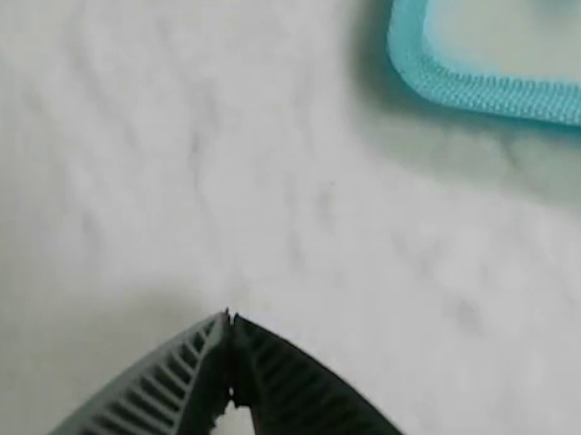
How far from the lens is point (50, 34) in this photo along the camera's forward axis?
171 millimetres

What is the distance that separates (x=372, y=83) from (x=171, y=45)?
0.062 metres

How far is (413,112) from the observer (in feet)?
0.518

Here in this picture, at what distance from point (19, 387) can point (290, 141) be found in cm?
10.1

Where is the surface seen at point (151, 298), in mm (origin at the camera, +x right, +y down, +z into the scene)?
(-38, 22, 152)

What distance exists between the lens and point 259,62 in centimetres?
16.5

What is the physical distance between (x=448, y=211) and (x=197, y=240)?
68 millimetres

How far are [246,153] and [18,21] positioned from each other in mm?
85

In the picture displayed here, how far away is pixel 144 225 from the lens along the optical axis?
156mm

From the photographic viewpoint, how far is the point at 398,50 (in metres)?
0.159

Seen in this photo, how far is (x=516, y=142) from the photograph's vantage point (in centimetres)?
15.3

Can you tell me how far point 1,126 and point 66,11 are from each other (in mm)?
41

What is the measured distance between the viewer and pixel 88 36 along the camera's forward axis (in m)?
0.170

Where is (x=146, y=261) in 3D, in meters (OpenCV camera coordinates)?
(-0.040, 0.012, 0.154)

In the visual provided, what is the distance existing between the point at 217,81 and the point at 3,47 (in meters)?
0.069

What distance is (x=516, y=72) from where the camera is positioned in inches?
6.14

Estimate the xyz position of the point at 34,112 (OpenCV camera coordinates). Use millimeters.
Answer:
(-77, -32, 166)

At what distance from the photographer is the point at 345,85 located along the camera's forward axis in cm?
16.0
